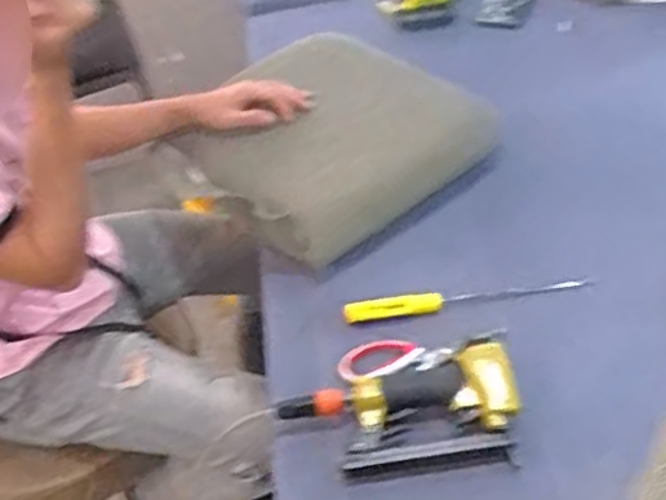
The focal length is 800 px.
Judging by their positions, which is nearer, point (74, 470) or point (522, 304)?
point (522, 304)

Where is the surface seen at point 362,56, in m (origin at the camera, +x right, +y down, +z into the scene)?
(0.049, -0.330, 1.355)

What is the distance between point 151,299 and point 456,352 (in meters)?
0.664

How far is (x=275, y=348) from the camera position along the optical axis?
106.5cm

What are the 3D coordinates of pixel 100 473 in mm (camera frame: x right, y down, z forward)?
(-331, 316, 1136)

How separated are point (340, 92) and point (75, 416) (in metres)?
0.624

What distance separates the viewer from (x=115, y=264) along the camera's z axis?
1222mm

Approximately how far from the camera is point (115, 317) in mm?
1166

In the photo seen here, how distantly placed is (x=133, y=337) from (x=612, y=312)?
639 mm

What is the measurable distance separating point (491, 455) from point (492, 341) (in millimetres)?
124

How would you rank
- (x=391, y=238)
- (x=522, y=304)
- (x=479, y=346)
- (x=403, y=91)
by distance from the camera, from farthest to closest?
(x=403, y=91) → (x=391, y=238) → (x=522, y=304) → (x=479, y=346)

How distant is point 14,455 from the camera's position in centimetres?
113.7

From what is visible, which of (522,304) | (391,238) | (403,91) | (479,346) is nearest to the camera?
(479,346)

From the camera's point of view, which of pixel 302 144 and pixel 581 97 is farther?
pixel 581 97

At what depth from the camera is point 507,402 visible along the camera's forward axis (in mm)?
852

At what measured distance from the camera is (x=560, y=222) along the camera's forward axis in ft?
3.787

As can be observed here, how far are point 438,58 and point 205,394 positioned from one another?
0.758 metres

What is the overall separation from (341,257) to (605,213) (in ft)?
1.299

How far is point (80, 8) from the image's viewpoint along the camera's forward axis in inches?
32.99

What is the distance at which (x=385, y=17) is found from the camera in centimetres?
156.2

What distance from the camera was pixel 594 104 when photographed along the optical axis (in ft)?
4.252

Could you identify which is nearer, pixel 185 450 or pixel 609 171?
pixel 185 450

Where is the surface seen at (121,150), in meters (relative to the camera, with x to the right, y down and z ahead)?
(-0.338, -0.159, 1.265)
